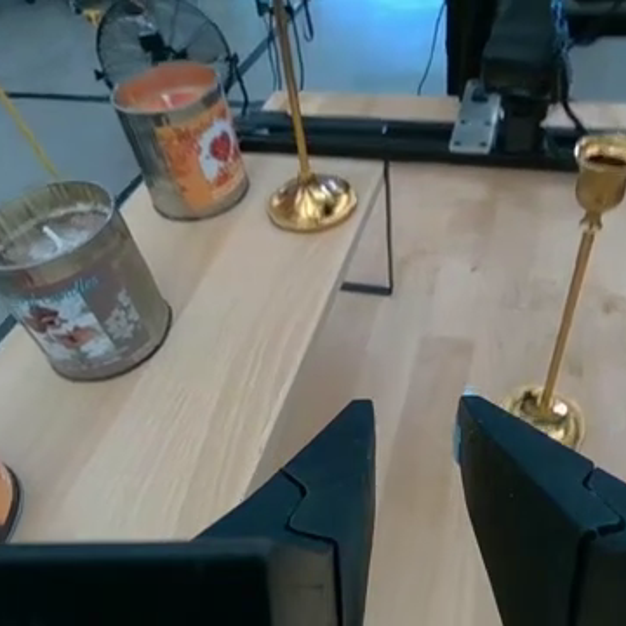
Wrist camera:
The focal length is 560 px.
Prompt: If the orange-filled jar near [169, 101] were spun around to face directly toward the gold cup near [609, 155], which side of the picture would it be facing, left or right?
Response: Right

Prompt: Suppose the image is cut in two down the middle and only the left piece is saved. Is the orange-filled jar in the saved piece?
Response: Yes

